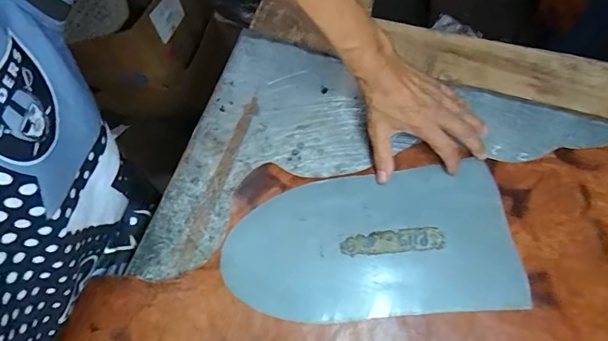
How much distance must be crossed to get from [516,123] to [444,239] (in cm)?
17.8

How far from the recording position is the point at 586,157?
0.47 metres

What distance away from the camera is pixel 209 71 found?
1.54 meters

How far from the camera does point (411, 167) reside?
1.558 ft

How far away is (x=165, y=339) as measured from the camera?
39.3cm

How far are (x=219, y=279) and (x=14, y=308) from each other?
17.7cm

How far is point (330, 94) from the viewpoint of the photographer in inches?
20.40

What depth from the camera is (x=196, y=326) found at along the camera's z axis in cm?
39.9

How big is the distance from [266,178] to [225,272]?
115 millimetres

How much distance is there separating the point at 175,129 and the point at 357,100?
1.21 metres

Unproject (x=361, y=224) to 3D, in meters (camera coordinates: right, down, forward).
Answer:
(0.062, 0.059, 0.443)

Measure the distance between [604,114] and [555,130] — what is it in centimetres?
7.0

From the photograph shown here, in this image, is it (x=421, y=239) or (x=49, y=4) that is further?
(x=421, y=239)

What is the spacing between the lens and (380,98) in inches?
17.24

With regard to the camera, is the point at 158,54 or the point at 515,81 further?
the point at 158,54

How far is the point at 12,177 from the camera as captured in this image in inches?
9.45

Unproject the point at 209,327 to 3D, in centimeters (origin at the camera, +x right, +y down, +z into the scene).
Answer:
(-9.3, 15.4, 39.9)

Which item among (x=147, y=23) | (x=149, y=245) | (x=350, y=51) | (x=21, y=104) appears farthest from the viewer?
(x=147, y=23)

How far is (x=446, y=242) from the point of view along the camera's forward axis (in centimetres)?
43.3

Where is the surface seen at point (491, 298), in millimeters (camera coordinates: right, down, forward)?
(188, 129, 408)

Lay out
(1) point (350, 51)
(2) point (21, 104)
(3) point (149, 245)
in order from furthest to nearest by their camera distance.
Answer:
1. (3) point (149, 245)
2. (1) point (350, 51)
3. (2) point (21, 104)

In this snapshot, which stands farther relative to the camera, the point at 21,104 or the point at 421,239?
the point at 421,239

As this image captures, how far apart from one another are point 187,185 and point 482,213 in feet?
1.09
